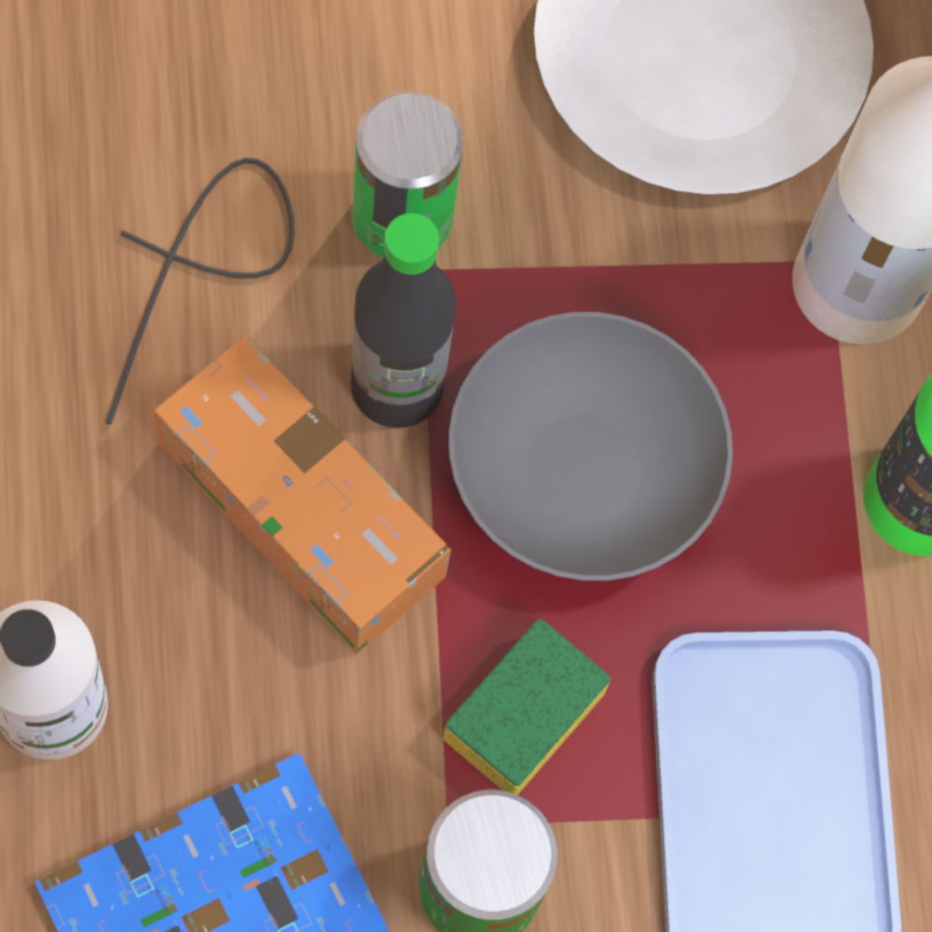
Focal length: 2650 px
Operator: how far is pixel (156,420) from the box at (301,494) in real life
(in centimeters)
Robot: 11cm
Operator: Where along the depth axis is the box at (301,494), counting from the camera (centimeters)?
Robot: 161cm
Operator: distance camera pixel (156,420)
(in centimeters)
Robot: 164cm
Operator: Can you tell how far pixel (769,862) is from the camera (centimeters)?
Robot: 161cm
Operator: Straight-line distance, the bottle at (48,681) to pixel (314,878) (centimeters)?
Robot: 21cm
Operator: Quick sanity check: the bottle at (48,681) more than 100cm out from the camera?
Robot: Yes
Operator: In this image, is the can at (487,864) over 110cm away from the camera?
Robot: Yes
Operator: From the camera, how far is pixel (297,409) (centimeters)?
Robot: 163cm
